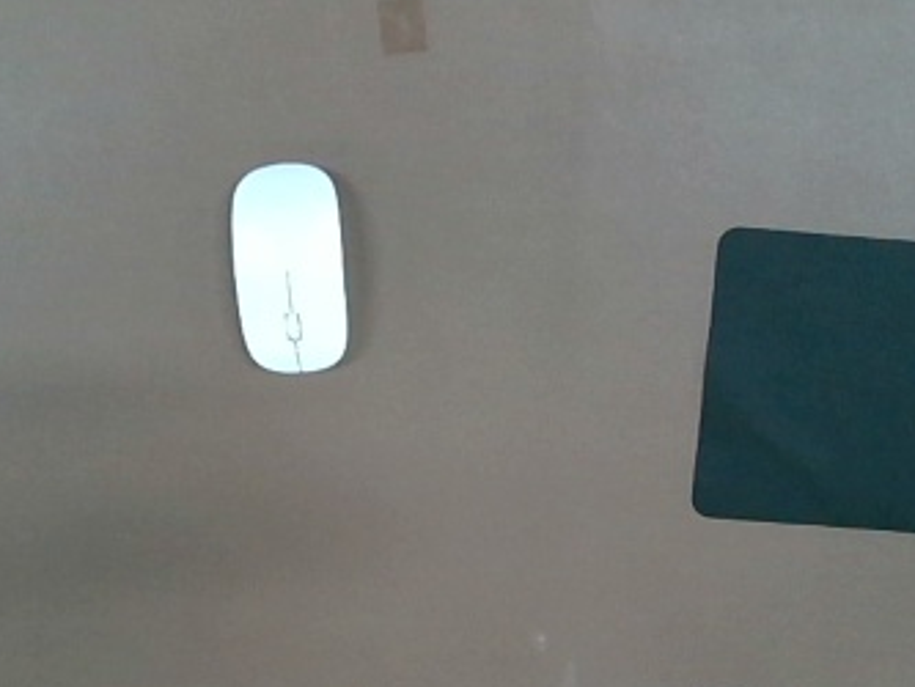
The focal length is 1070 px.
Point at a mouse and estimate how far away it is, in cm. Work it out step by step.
Pixel: (289, 276)
Edge pixels: (281, 162), (296, 371)
Size in the image = sqrt((296 - 281)^2 + (371 - 162)^2) = 210 px
Actual size ≈ 11.3 cm
Depth = focal length * actual size / size in the image = 1070 * 11.3 / 210 = 57.6 cm
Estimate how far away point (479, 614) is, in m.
0.604
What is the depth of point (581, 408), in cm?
59.0
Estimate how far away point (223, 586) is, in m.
0.603
